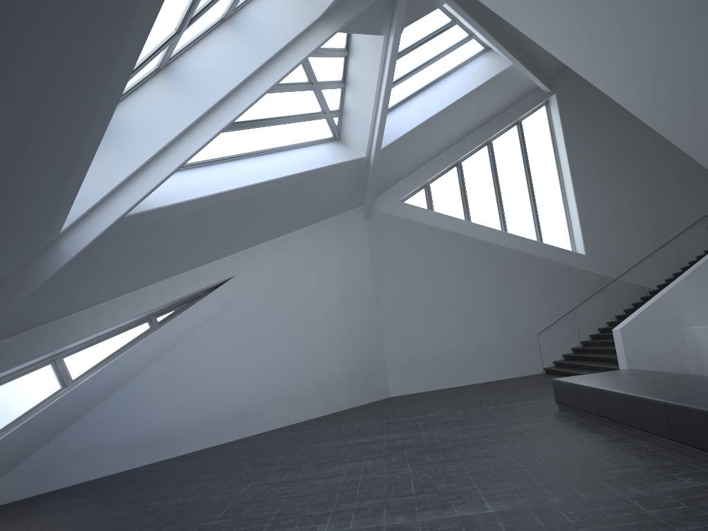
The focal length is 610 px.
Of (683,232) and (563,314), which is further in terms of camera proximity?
(683,232)

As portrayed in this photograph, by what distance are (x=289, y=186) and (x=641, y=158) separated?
46.4 ft

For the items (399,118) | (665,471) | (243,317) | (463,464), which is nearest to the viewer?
(665,471)

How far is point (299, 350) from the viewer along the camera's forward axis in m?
15.6

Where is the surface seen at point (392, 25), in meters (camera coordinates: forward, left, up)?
(14.45, -0.90, 5.66)

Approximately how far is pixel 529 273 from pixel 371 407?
764 cm

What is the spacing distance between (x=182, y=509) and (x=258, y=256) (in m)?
8.45

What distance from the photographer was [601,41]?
1221 centimetres

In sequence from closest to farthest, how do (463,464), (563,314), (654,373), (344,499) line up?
1. (344,499)
2. (463,464)
3. (654,373)
4. (563,314)

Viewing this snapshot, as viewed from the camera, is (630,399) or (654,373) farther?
(654,373)

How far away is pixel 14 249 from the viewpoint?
24.7ft

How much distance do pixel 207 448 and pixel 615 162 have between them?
17168mm

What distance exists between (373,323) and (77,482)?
10.1m

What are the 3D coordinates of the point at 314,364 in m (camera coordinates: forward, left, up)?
(15.98, 1.02, -2.59)

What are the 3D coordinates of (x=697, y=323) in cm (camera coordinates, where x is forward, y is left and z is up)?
(1417, -793, -133)

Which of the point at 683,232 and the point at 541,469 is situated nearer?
the point at 541,469

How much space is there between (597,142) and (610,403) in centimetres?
1563

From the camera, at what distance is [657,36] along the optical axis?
426 inches

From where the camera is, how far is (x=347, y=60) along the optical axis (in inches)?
624

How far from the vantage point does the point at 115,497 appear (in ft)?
28.2

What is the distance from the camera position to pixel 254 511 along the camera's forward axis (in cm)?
673

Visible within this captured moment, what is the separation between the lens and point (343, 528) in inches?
222

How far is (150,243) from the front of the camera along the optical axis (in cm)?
1182
